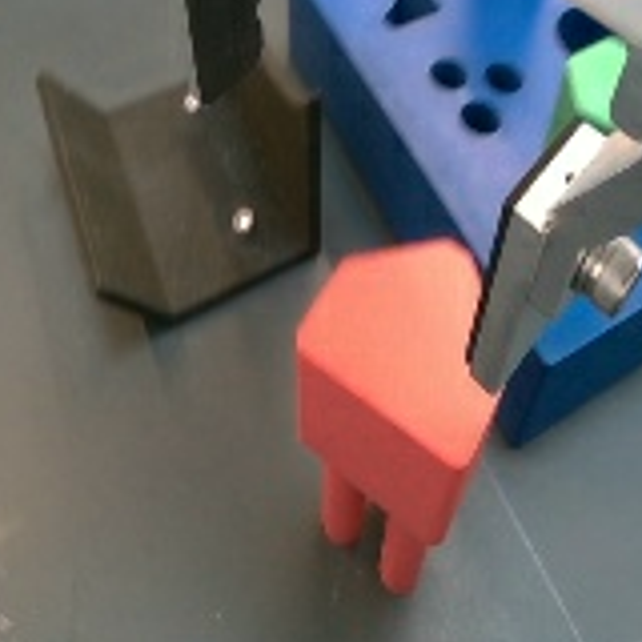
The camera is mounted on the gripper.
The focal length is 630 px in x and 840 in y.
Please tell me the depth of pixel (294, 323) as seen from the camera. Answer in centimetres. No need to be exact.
29cm
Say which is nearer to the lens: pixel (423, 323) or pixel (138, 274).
pixel (423, 323)
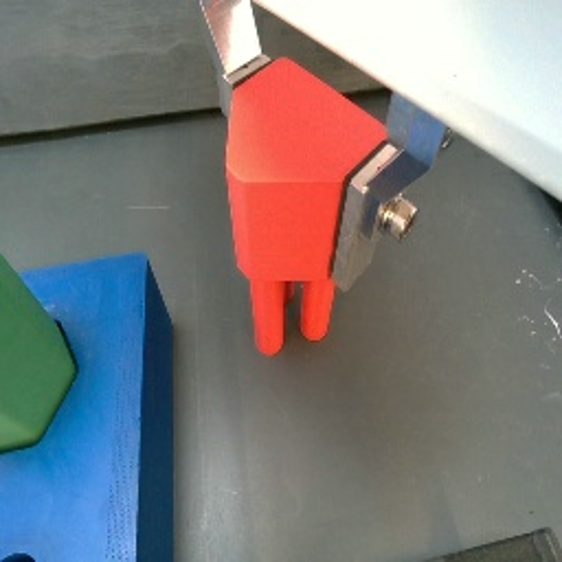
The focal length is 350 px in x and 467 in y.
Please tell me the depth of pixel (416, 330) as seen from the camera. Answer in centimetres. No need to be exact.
20cm
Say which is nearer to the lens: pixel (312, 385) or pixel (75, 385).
pixel (75, 385)
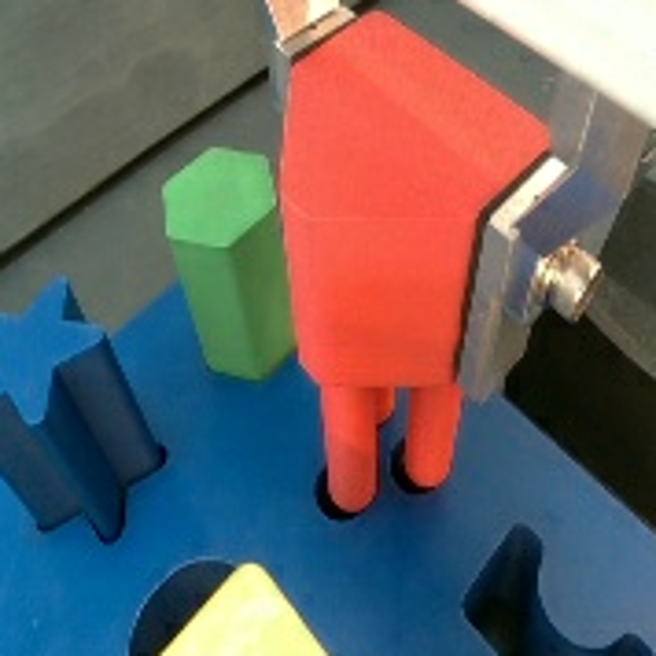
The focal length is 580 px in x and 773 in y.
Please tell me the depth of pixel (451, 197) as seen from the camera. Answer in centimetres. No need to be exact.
11cm
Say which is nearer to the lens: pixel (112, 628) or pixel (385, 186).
pixel (385, 186)
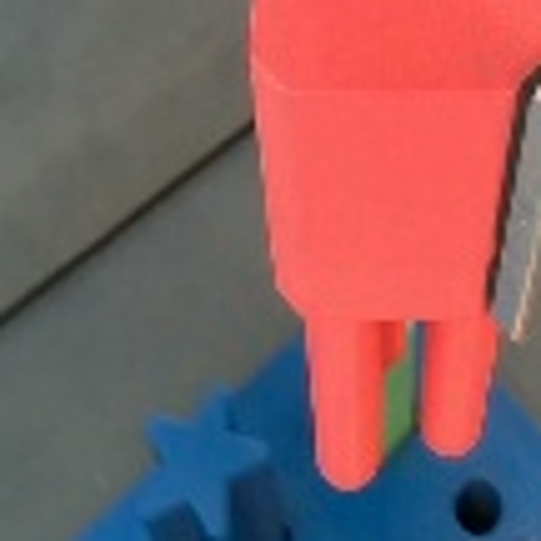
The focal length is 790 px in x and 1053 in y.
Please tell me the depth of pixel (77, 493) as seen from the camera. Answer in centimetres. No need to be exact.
37cm
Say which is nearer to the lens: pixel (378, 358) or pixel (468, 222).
pixel (468, 222)
